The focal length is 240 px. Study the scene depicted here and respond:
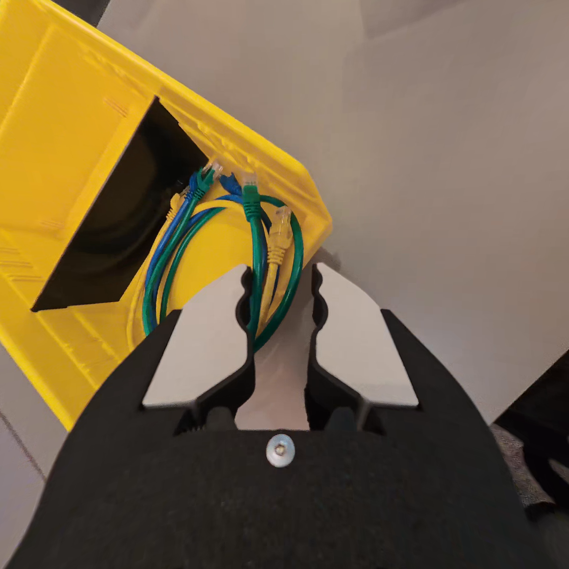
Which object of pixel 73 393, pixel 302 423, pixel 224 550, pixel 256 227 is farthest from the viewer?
pixel 302 423

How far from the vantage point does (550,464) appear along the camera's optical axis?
0.328m

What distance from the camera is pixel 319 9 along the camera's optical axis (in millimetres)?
220

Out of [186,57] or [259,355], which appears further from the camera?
[186,57]

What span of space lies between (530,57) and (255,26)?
0.775 ft

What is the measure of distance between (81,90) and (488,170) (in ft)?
1.218

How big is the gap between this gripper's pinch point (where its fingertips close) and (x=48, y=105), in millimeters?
283

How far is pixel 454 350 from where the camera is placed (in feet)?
0.602

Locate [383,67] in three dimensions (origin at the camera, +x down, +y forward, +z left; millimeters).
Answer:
(-185, 203, -84)

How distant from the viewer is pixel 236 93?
241 mm

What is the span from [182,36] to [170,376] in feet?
1.189

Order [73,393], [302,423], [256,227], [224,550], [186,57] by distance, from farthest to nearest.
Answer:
[186,57] → [302,423] → [73,393] → [256,227] → [224,550]

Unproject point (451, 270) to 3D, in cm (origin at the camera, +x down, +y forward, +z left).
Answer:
(-1.1, 18.6, -13.0)

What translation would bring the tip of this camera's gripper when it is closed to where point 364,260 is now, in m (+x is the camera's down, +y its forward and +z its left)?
(-0.010, 0.061, -0.069)

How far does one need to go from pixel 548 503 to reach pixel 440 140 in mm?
270

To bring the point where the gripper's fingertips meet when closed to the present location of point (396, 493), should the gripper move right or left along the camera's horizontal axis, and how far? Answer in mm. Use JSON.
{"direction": "right", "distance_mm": 22}

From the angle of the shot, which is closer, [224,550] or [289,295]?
[224,550]

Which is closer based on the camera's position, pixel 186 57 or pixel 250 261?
pixel 250 261

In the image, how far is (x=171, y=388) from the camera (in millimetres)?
65

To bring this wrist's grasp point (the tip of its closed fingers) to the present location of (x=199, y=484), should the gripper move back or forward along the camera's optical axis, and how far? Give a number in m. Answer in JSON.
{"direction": "back", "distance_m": 0.099}

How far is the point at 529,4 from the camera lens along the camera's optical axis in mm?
176

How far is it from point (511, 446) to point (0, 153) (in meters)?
1.222

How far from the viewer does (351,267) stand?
0.677ft

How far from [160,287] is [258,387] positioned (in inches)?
5.73

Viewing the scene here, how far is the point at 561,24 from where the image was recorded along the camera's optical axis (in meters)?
0.171

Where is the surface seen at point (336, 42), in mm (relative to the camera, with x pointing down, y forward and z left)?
(-217, 215, -47)

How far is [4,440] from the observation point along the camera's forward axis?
13.17 inches
